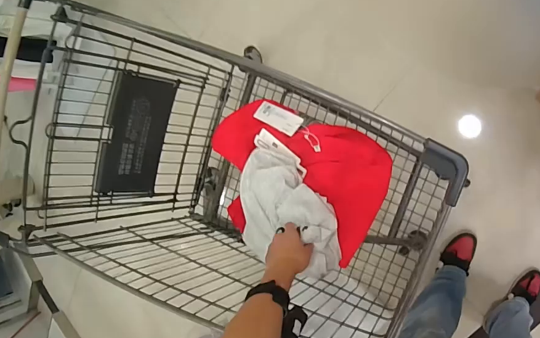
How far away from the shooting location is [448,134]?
3.696 ft

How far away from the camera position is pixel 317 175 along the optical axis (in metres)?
0.777

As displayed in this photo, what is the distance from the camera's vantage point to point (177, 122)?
839 millimetres

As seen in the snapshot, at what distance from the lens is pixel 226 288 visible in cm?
66.2

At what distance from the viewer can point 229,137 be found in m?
0.876

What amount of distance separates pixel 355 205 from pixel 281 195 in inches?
5.88

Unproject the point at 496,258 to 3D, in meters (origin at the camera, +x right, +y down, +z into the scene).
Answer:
(0.706, 0.272, 1.013)

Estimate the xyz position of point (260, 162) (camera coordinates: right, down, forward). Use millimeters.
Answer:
(-19, -13, 791)

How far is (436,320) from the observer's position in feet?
2.590

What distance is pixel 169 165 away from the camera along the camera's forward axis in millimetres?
871

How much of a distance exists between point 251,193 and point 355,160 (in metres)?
0.224

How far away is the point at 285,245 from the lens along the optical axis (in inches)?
24.90

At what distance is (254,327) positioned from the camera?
1.365 ft

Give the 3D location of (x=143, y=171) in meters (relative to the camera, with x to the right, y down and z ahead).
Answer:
(-0.283, 0.000, 0.811)
